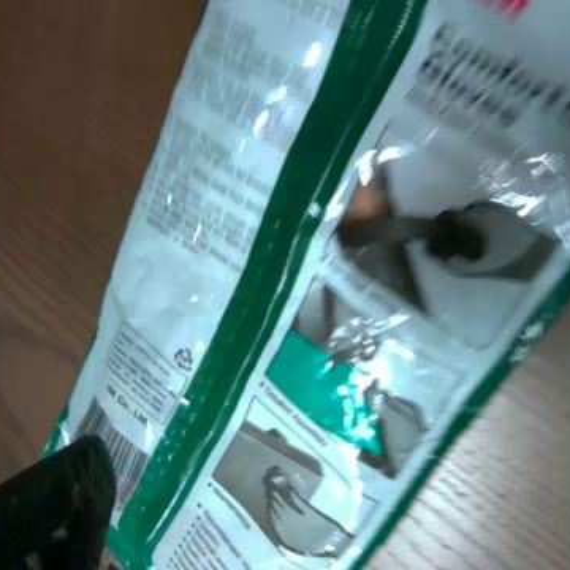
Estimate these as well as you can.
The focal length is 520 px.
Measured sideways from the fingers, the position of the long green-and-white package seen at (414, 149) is 1.4 centimetres right.
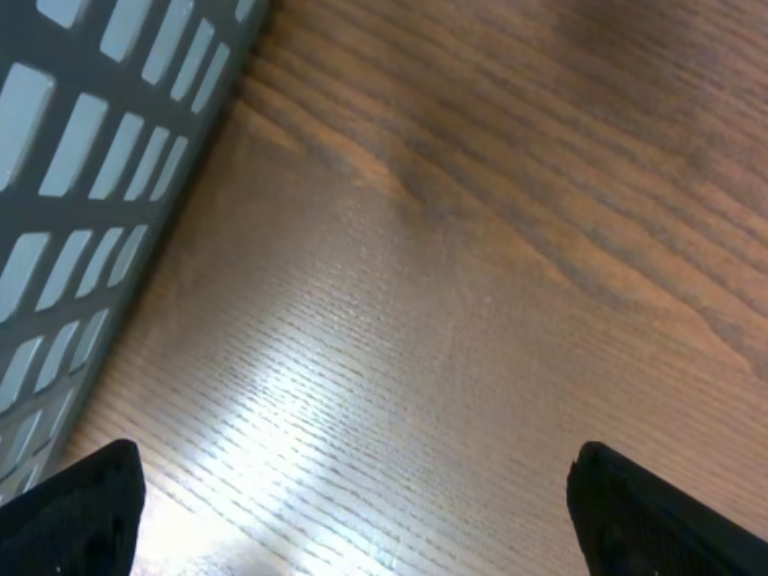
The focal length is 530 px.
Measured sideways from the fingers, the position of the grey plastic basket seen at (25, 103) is 6.3 centimetres left.
